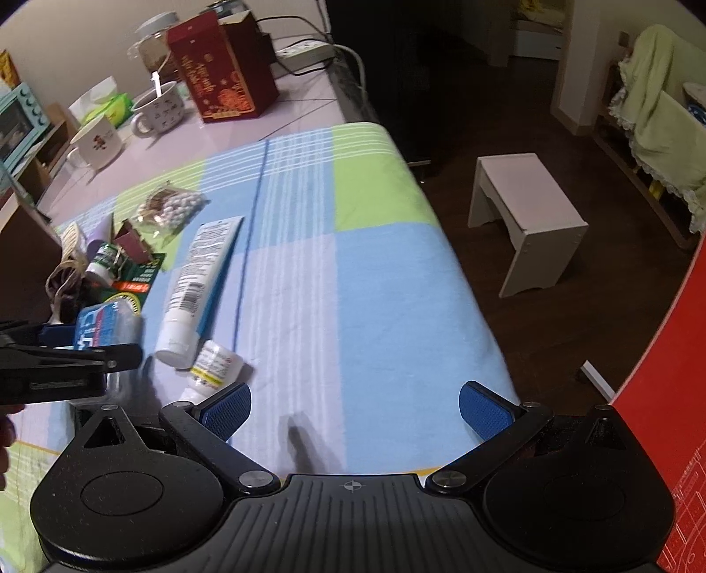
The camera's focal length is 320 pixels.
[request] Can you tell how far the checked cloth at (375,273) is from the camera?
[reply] 22.4 centimetres
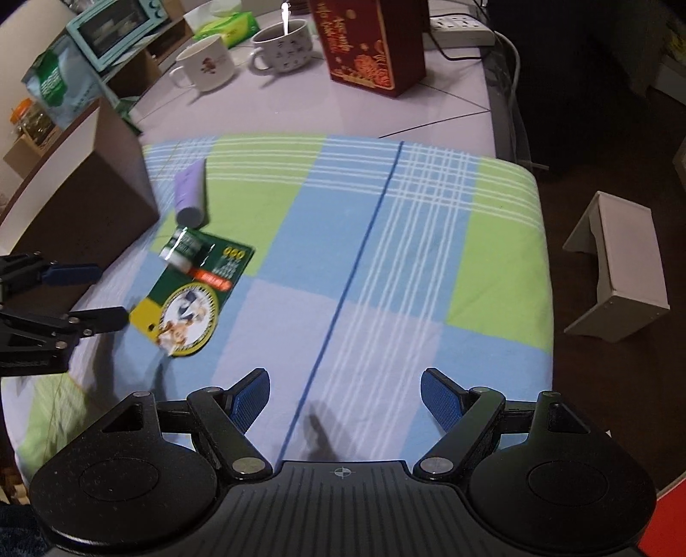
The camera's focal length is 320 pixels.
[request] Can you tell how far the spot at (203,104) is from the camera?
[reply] 41.2 centimetres
